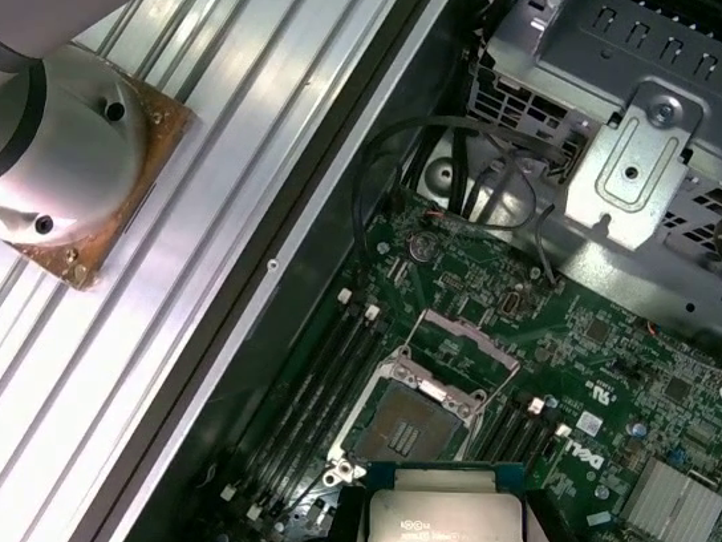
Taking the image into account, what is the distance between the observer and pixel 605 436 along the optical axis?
0.326m

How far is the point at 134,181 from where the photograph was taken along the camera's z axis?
0.387m

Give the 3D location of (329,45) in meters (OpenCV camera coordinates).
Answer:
(-0.024, -0.173, 0.401)

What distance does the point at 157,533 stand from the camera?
29.7 centimetres

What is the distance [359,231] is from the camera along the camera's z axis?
27.4cm

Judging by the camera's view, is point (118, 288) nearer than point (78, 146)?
No

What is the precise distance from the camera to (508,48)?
0.278m

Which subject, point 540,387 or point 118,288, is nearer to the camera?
point 540,387

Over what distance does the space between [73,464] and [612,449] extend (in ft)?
1.208

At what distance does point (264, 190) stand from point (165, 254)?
88 millimetres

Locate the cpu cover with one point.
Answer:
[466,328]

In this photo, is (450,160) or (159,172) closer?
(450,160)

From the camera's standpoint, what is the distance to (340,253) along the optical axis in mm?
337

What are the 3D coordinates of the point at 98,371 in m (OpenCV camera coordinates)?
(-0.191, 0.073, 0.390)

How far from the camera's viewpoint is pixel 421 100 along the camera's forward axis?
30.1 cm

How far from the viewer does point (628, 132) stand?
265 millimetres

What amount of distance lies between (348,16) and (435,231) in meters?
0.187

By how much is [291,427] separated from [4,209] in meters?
0.231
